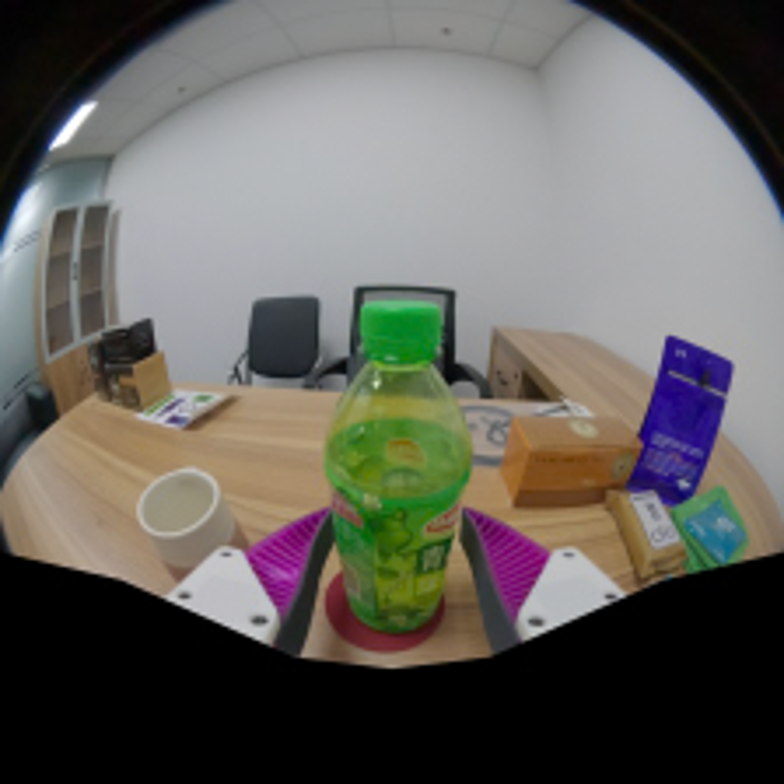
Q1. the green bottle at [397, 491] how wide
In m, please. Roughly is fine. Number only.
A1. 0.05

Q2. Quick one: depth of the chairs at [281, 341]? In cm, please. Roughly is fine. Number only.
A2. 133

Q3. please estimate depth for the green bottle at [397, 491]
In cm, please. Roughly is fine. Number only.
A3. 10

